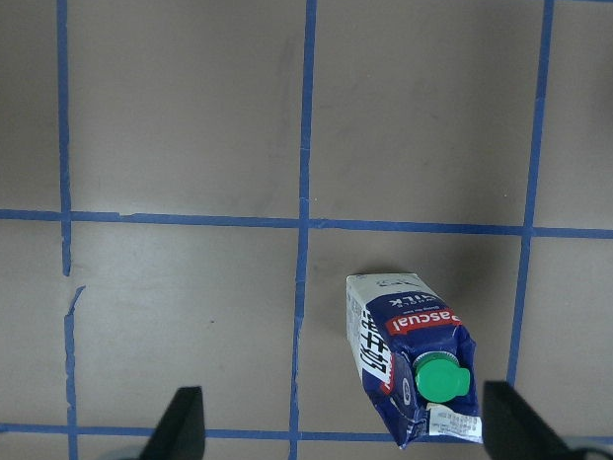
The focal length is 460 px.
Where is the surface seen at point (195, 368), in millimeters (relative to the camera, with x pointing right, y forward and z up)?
(-121, 503, -152)

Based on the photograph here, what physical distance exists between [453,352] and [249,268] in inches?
9.47

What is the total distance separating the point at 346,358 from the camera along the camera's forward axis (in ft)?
1.659

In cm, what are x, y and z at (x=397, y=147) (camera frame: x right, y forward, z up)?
(9.3, 47.3, 8.5)

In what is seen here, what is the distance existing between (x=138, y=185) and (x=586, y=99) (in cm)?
46.9

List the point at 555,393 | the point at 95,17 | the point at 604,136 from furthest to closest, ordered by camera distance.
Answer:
the point at 555,393 > the point at 604,136 > the point at 95,17

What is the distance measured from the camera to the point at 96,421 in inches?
20.07

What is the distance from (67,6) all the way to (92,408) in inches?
16.54

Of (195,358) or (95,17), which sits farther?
(195,358)

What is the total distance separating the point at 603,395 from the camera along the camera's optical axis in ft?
1.707

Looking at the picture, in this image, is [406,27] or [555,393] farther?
[555,393]

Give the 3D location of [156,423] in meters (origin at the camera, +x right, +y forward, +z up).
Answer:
(-0.167, 0.512, -0.216)

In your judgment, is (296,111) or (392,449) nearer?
(296,111)

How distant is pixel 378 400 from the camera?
357 millimetres

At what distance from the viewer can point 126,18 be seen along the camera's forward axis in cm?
44.7

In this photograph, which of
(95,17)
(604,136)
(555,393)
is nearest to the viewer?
(95,17)

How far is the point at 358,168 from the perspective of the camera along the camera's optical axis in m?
0.475

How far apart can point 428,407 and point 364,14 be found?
36.2 centimetres

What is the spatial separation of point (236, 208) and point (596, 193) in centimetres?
38.1

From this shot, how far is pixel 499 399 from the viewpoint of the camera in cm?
13.2

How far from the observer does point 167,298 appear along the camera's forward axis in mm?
491

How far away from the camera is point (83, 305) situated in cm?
49.0

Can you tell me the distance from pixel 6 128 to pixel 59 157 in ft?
0.194
